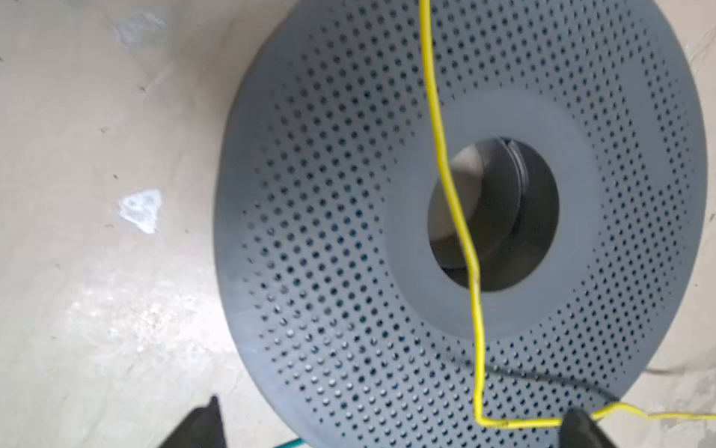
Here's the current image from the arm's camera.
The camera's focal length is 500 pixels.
> Distance of pixel (465, 119) from the lens, in centimetres?
17.2 cm
> How far is it from pixel (465, 119) over to pixel (496, 184), in centimetres?
7.6 cm
> Along the viewing direction, how far away is pixel (42, 211), in centimetres?
21.1 cm
> depth from camera for pixel (682, 400)
Use centimetres.
32.2 cm
> So how far is pixel (216, 91) from pixel (206, 250), in centimetres?
6.5 cm
> Give the 3D distance separating pixel (42, 211) and pixel (682, 400). Use centimetres.
36.7 cm
